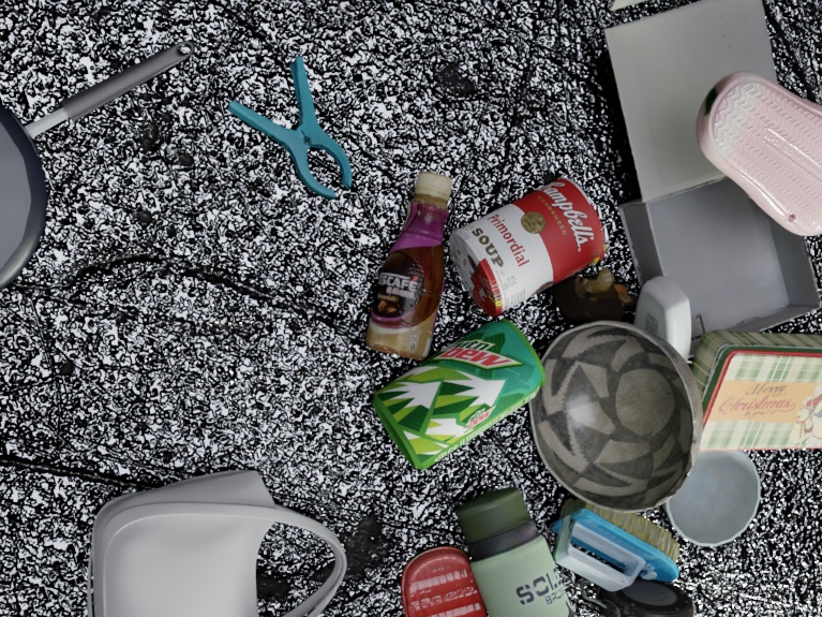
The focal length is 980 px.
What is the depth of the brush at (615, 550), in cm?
96.5
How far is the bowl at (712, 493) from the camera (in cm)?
100.5
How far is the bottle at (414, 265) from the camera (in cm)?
88.8
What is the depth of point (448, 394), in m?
0.859
